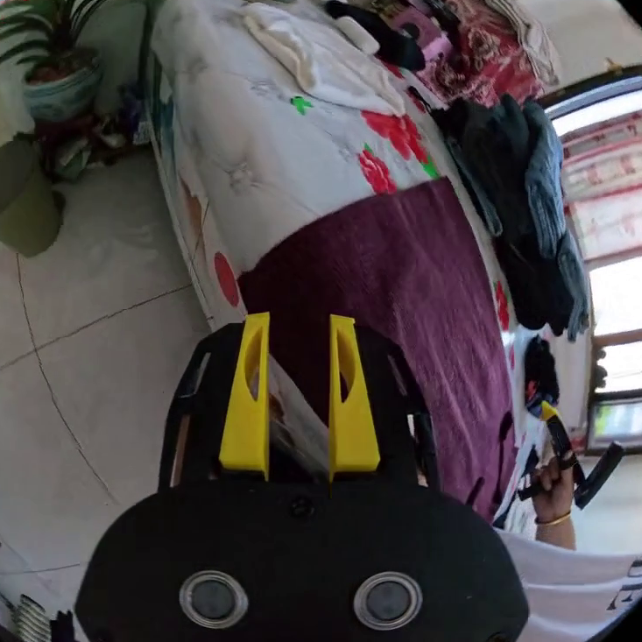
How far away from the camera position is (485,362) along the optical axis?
0.46 meters

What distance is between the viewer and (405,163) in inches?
15.44

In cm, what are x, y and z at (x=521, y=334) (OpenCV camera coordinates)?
(80.4, 5.5, 80.3)

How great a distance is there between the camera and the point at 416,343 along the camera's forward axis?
0.30 metres

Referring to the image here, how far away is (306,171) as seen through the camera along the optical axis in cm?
24.7

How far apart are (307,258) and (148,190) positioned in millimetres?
1202

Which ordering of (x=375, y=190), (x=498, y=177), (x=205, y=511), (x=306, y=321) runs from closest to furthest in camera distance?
(x=205, y=511), (x=306, y=321), (x=375, y=190), (x=498, y=177)

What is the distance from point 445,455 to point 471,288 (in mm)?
325

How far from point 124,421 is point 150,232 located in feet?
2.72

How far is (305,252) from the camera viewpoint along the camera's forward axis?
0.780 feet

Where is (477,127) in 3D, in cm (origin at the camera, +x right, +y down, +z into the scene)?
(42.1, -50.3, 45.2)

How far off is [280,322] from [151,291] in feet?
3.12

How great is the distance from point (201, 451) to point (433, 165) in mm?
649

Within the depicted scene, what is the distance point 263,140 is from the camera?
22.6cm

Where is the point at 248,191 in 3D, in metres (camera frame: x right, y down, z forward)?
(-0.078, -0.141, 0.241)

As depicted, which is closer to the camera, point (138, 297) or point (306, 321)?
point (306, 321)

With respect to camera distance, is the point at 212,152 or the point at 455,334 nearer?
the point at 212,152

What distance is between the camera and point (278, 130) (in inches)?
9.13

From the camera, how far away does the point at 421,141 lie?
0.47m

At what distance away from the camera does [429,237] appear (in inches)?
14.65

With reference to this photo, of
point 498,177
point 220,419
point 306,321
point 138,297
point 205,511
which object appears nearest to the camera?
point 205,511

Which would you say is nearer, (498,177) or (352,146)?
(352,146)

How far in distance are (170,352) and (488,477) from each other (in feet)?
3.86
